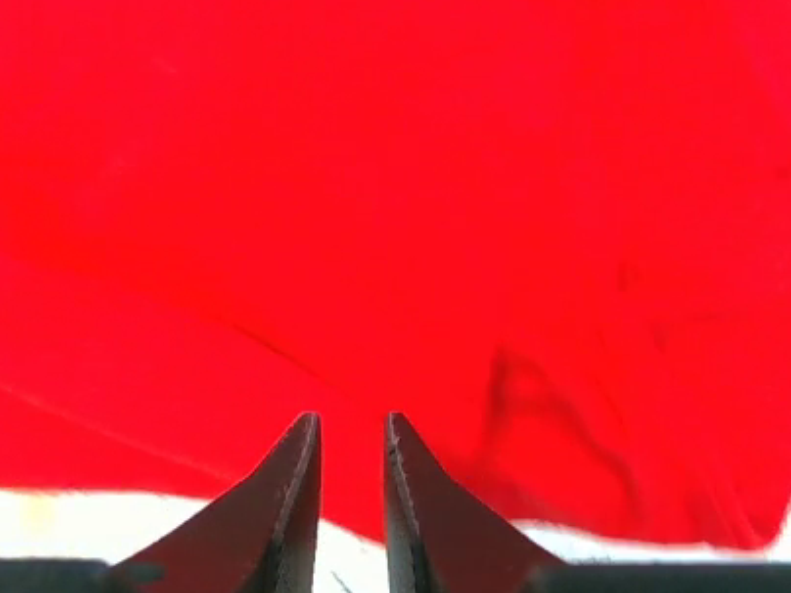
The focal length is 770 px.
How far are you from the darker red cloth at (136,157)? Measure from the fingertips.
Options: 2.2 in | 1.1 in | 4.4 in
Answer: 4.4 in
